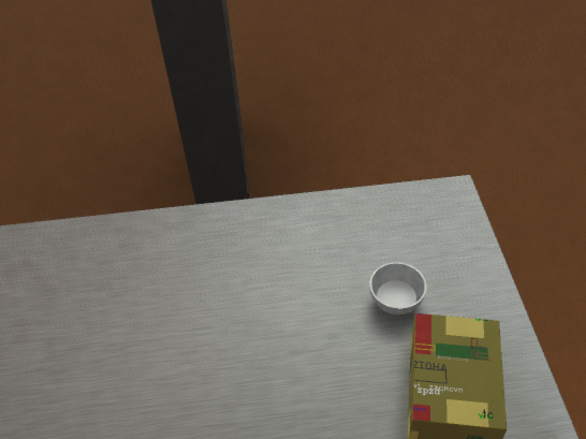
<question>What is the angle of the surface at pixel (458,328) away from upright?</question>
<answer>90°</answer>
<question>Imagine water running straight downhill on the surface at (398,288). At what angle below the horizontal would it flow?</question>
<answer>0°</answer>
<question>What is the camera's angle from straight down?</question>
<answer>41°</answer>
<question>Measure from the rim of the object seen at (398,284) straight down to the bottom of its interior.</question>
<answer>3.2 centimetres</answer>
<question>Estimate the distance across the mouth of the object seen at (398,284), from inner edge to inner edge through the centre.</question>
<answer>8.2 centimetres</answer>
